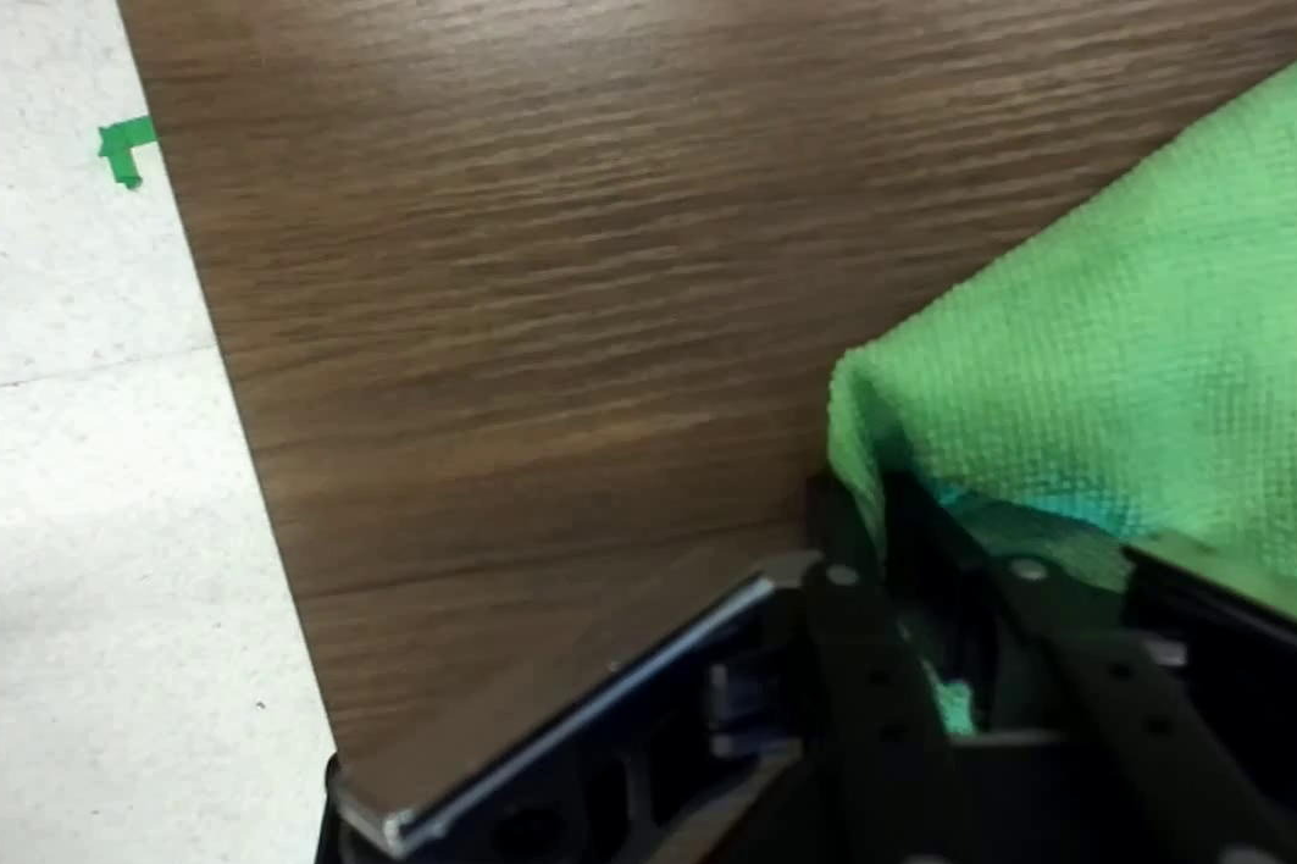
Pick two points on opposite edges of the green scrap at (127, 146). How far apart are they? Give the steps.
Real size: about 6.2 cm
Endpoints: (127, 120), (127, 188)
Apparent size = 188 - 120 = 68 px
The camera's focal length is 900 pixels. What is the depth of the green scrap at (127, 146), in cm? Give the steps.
Depth = focal length * real size / apparent size = 900 * 6.2 / 68 = 82.1 cm
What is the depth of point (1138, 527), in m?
0.156
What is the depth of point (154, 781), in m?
1.022
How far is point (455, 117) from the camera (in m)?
0.161
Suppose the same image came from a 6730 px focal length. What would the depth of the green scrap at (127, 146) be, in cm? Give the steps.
Depth = focal length * real size / apparent size = 6730 * 6.2 / 68 = 613.6 cm
